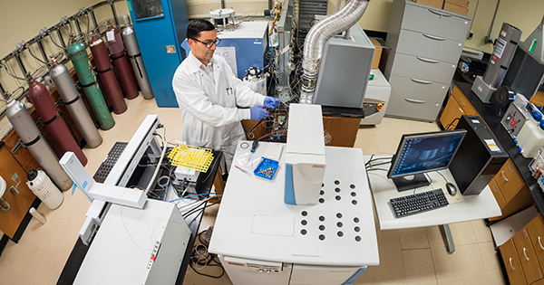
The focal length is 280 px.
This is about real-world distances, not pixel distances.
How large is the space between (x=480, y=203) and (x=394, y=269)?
0.77 meters

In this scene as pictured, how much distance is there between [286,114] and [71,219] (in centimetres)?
205

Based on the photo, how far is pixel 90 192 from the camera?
1.27m

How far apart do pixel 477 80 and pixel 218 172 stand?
262 centimetres

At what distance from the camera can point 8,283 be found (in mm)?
2021

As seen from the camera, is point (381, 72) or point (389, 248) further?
point (381, 72)

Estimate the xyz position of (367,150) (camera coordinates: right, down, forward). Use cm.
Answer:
(103, 9, 302)

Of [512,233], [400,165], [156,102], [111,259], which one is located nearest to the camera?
[111,259]

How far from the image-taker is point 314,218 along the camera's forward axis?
1.46 meters

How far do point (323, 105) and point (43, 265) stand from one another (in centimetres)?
246

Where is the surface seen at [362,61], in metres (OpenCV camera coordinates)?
(0.61, -0.54, 1.88)

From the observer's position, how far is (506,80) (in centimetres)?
250

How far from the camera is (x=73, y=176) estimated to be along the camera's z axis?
1.19 meters

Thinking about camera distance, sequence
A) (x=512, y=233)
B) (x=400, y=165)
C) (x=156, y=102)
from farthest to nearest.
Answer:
(x=156, y=102)
(x=512, y=233)
(x=400, y=165)

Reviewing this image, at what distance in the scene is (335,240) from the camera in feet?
4.52

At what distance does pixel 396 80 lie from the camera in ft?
10.2

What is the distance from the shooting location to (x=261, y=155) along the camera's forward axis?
5.75 feet

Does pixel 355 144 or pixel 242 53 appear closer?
pixel 242 53

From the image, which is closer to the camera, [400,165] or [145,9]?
[400,165]

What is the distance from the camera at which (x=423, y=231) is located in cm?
229

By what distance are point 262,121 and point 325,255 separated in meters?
1.23

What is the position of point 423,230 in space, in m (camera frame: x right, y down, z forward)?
(1.25, 0.72, 2.30)

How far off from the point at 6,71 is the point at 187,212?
6.99 feet
